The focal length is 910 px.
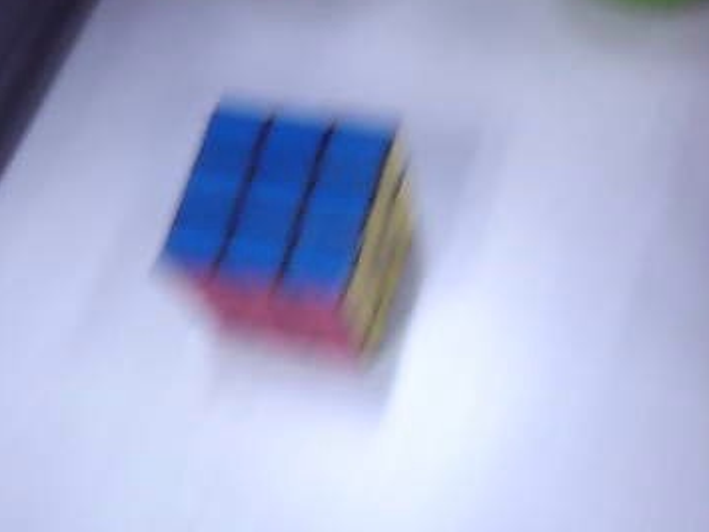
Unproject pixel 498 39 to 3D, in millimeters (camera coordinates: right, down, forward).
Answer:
(51, -81, 339)

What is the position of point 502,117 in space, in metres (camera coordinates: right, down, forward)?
(0.051, -0.051, 0.326)

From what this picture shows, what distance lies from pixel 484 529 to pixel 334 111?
0.517 feet

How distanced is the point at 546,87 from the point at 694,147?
0.172ft

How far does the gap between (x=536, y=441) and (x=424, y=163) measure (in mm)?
104

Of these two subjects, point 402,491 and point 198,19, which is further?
point 198,19

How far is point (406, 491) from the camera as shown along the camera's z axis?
0.909 feet

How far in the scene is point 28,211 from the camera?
0.342 metres

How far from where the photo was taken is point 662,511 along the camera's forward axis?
265 millimetres

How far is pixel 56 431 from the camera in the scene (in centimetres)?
30.3

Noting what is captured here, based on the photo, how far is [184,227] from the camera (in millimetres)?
261

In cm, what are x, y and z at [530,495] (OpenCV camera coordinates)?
(5.1, 6.7, 27.2)

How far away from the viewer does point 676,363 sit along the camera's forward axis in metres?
0.281

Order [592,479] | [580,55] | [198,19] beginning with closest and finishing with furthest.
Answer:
[592,479], [580,55], [198,19]

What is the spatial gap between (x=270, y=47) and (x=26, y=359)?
150 mm

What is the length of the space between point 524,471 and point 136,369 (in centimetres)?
13.2

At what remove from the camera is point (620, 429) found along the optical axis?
0.276m

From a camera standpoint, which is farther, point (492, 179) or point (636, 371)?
point (492, 179)

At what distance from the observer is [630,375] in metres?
0.282

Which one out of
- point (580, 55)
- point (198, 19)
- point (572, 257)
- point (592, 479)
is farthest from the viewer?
point (198, 19)

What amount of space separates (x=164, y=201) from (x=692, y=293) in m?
0.181

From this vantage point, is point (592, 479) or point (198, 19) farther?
point (198, 19)

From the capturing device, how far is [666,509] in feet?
0.868
